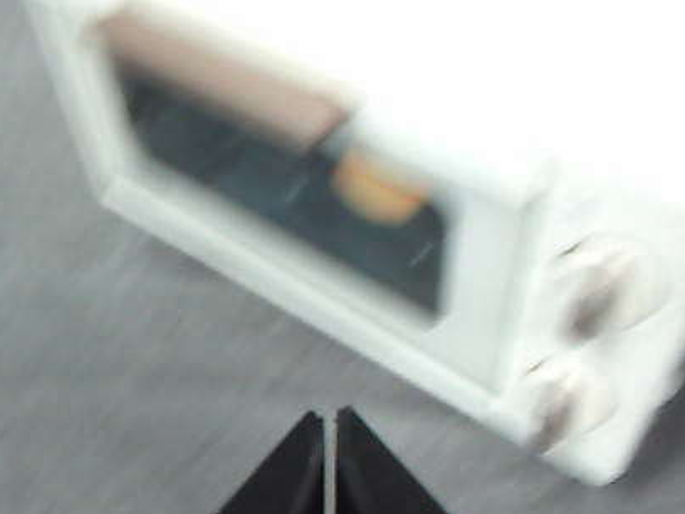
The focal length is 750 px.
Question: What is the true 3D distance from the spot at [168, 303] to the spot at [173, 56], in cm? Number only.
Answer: 19.6

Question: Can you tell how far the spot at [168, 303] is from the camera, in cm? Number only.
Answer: 48.6

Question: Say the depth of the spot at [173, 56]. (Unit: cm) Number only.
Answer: 33.5

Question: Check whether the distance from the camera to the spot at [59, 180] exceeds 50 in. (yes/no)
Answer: no

